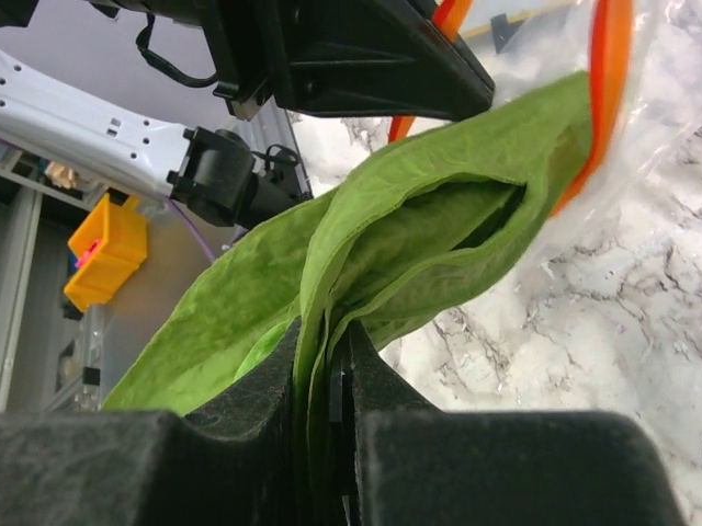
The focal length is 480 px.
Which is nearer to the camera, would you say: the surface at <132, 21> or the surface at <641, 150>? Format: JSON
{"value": "surface at <641, 150>"}
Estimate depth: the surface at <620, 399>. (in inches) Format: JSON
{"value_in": 11.3}
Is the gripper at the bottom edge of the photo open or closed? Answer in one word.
Closed
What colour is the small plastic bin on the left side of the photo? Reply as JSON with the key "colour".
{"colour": "yellow-orange"}
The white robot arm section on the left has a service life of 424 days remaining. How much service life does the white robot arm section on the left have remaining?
424 days
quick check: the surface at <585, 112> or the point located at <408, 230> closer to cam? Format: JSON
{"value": "point located at <408, 230>"}
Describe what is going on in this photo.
A dark gripper at the bottom of the view is pinching a piece of green fabric that reaches up toward a clear plastic bag with an orange-red strip. A second black gripper is near the bag, above a white marble-patterned surface. Part of a white robot arm and a small plastic bin can be seen on the left.
